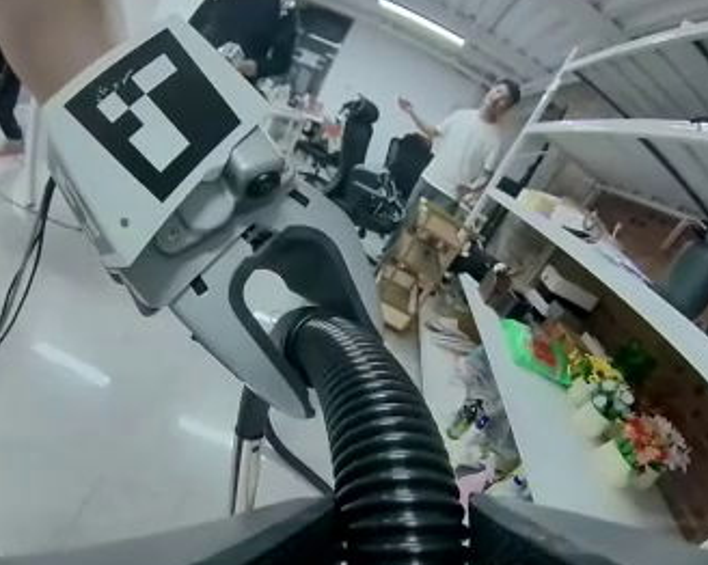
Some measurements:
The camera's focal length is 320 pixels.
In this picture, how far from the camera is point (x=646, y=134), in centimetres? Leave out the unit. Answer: 69.2
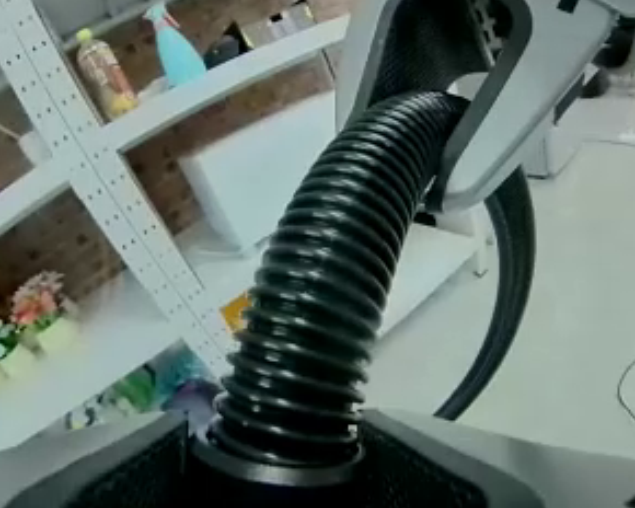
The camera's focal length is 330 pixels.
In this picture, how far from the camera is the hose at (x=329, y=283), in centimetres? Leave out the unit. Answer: 9.9
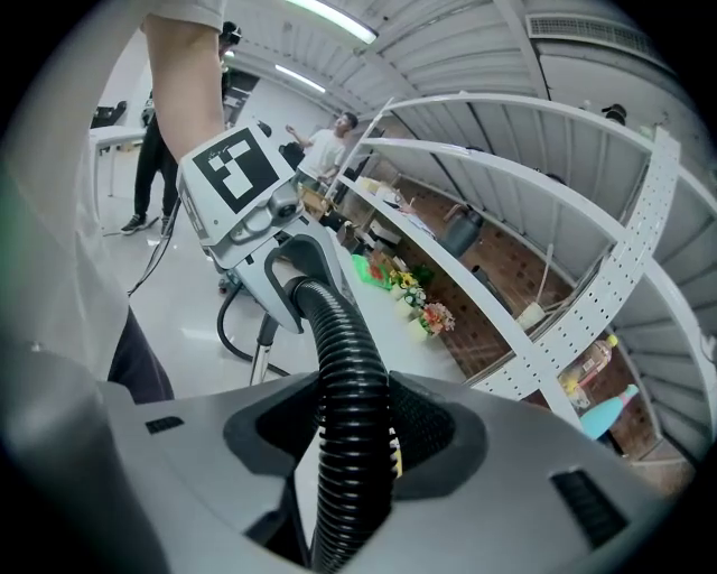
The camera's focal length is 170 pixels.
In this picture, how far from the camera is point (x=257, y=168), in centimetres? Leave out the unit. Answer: 10.2
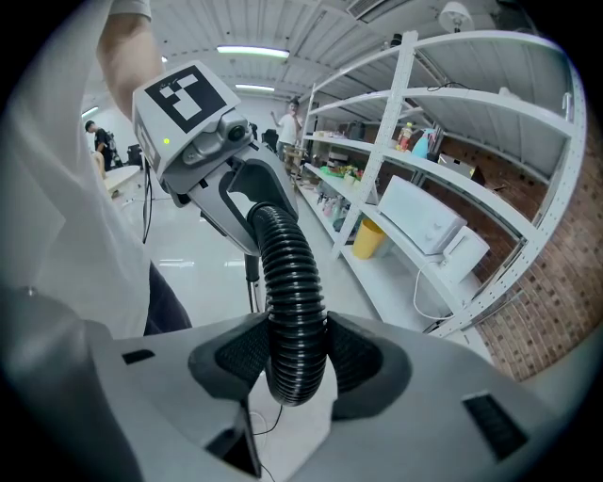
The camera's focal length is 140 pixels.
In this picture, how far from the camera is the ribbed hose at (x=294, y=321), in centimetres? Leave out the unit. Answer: 9.4
